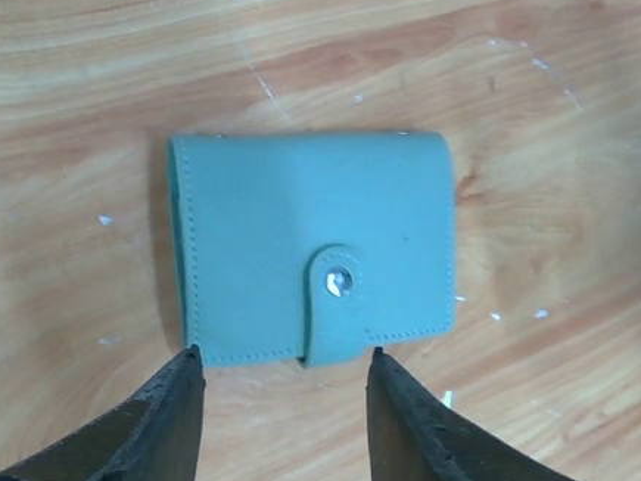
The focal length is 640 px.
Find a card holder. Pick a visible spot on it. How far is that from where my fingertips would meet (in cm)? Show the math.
Where the fingertips would meet: at (285, 366), depth ≈ 14.9 cm
Card holder: at (313, 214), depth ≈ 21.7 cm
Forward = object depth - fingertip depth = 21.7 - 14.9 = 6.8 cm
Right of the fingertips ≈ 0.9 cm
Down from the fingertips ≈ -4.3 cm
Straight-line distance = √(forward² + right² + down²) = √(6.8² + 0.9² + (-4.3)²) = 8.1 cm
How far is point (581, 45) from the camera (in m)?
0.28
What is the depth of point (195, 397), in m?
0.12
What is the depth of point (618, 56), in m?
0.29
